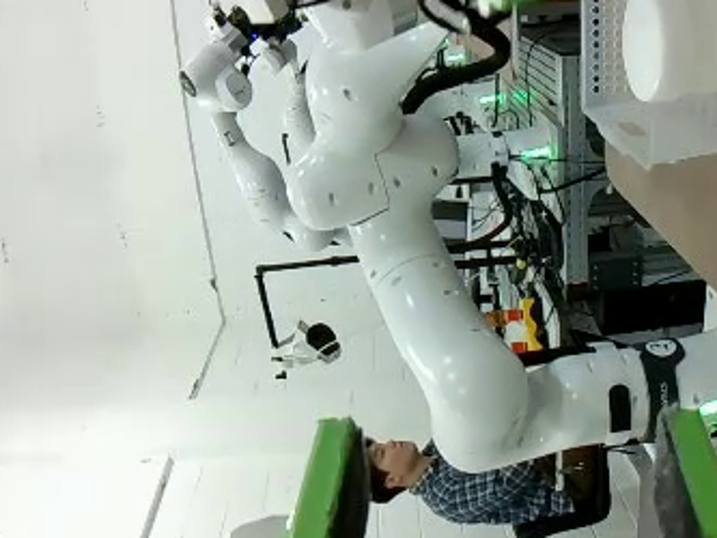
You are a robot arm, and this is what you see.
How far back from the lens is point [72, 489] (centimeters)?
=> Point [72, 489] sits about 381.3 centimeters away.
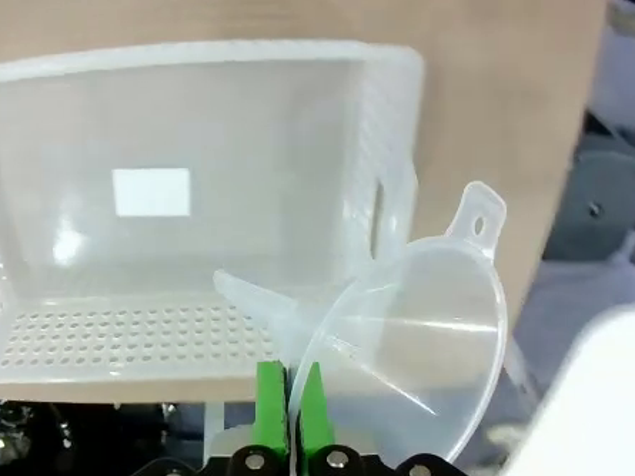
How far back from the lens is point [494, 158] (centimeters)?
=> Point [494, 158] sits about 35.9 centimeters away.
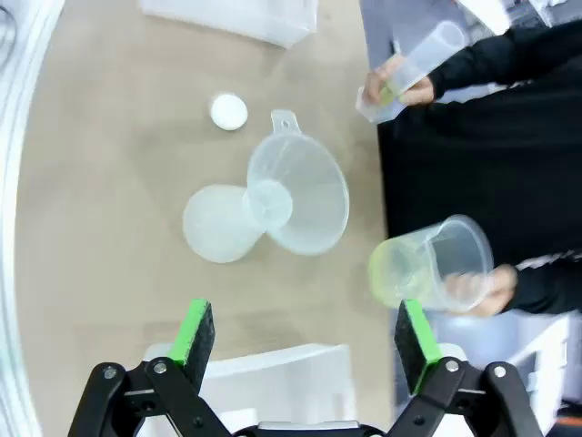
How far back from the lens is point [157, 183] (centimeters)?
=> Point [157, 183] sits about 40.5 centimeters away.
